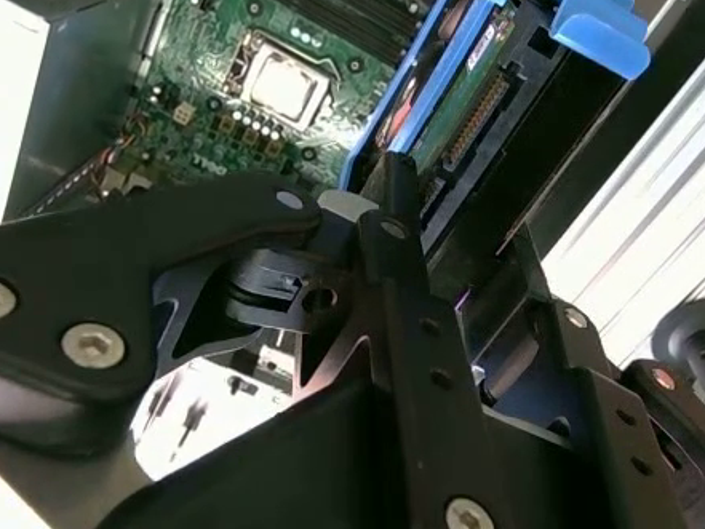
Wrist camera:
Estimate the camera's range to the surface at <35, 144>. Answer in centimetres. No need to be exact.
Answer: 35
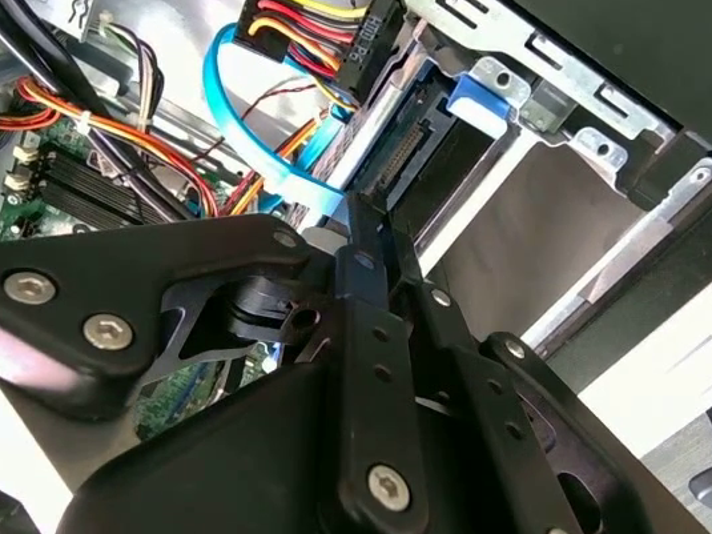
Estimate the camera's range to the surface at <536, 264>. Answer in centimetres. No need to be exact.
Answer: 22
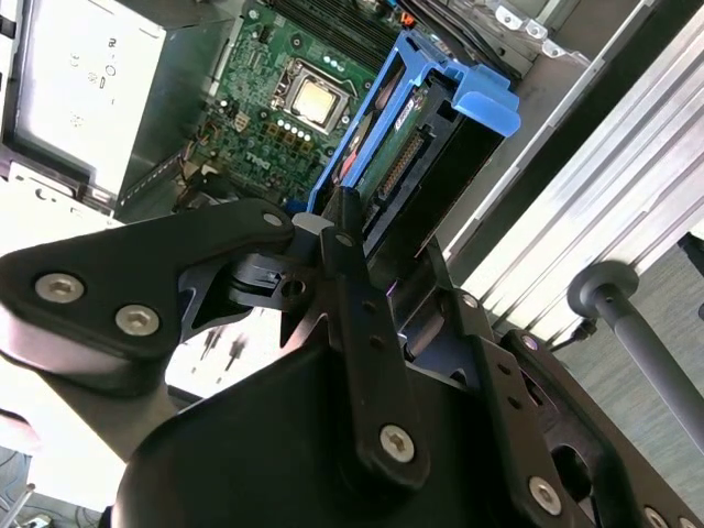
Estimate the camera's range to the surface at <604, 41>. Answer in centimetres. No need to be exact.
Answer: 26
